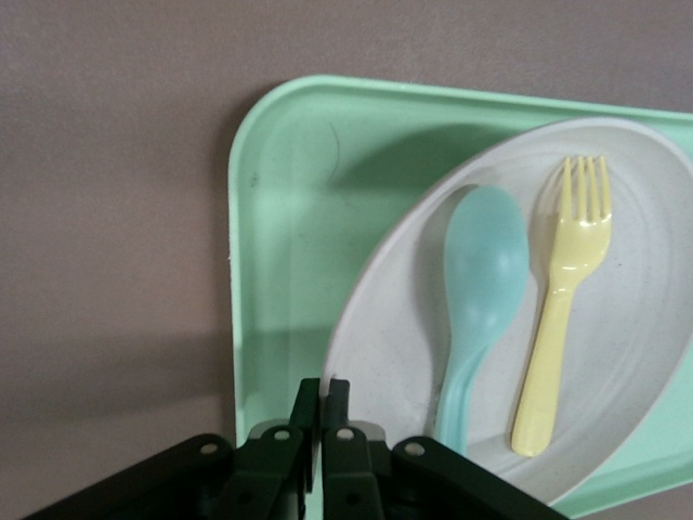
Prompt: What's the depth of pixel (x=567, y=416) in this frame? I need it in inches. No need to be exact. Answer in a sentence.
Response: In camera coordinates, pixel (x=567, y=416) has a depth of 8 inches.

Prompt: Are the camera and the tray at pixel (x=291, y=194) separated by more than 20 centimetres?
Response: Nope.

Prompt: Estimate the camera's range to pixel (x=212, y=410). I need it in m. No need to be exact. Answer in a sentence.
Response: Pixel (x=212, y=410) sits 0.18 metres from the camera.

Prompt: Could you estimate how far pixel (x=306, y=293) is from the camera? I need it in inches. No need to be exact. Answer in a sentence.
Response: Pixel (x=306, y=293) has a depth from the camera of 7 inches.

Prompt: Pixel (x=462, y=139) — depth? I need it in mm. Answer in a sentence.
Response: Pixel (x=462, y=139) sits 173 millimetres from the camera.

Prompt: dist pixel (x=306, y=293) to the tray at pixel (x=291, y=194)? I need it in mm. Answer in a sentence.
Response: The distance separating pixel (x=306, y=293) and the tray at pixel (x=291, y=194) is roughly 41 millimetres.

